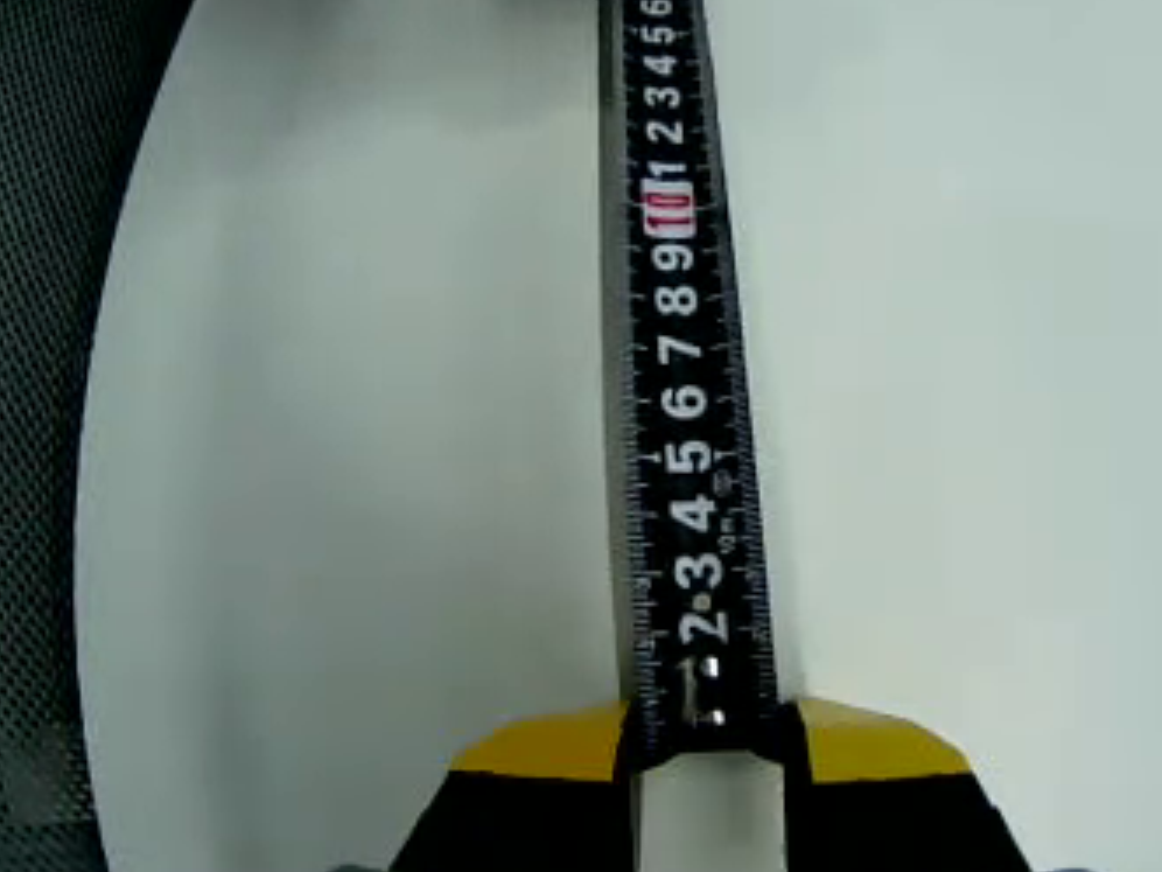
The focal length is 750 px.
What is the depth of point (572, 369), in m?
0.147
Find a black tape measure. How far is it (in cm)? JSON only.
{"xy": [698, 590], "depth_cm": 11.9}
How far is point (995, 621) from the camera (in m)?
0.127
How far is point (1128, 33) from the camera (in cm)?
17.3
